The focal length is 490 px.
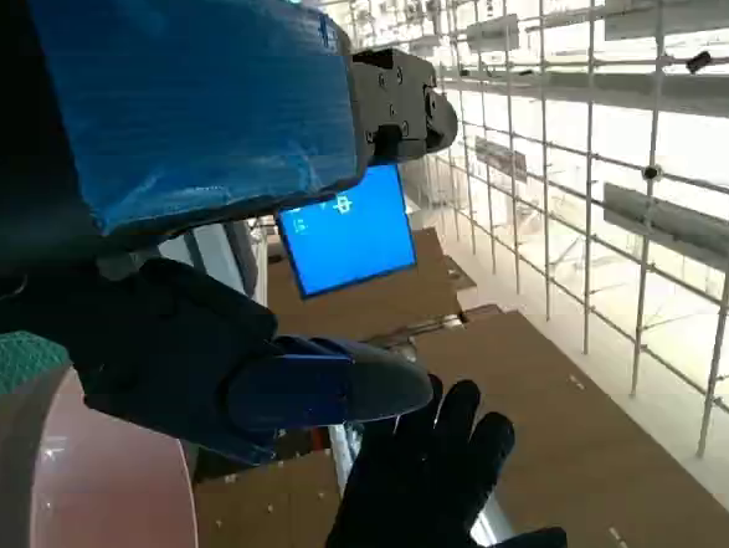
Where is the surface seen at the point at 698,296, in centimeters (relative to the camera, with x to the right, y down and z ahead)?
(187.9, 12.6, 270.7)

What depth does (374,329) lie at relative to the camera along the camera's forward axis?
3.53 metres

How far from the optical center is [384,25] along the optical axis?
4.57 meters

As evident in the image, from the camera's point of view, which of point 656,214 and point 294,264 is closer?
point 294,264

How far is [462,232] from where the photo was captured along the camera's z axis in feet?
17.39

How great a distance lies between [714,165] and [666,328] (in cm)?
101.7

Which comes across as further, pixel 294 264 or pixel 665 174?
pixel 665 174

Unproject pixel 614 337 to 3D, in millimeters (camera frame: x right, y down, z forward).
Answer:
(1718, 436, 3325)

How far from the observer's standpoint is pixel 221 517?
2495 mm

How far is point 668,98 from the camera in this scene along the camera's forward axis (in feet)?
8.37

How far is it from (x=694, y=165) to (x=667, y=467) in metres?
1.54

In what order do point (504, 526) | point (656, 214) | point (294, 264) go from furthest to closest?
1. point (656, 214)
2. point (504, 526)
3. point (294, 264)

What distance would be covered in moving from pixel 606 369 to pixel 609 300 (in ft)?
1.61

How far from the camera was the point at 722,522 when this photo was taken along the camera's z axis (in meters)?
1.98

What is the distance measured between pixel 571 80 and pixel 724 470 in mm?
2489

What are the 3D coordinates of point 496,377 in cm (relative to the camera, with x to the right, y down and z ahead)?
(81.6, 64.0, 301.1)

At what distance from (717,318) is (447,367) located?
5.013 ft

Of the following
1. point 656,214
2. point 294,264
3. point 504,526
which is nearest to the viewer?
point 294,264

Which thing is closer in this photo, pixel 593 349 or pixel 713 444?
pixel 713 444

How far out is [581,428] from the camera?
2.54 m

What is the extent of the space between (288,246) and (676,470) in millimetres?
2125

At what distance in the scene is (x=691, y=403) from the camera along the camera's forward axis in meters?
2.74

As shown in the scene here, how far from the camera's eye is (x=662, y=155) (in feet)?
8.97
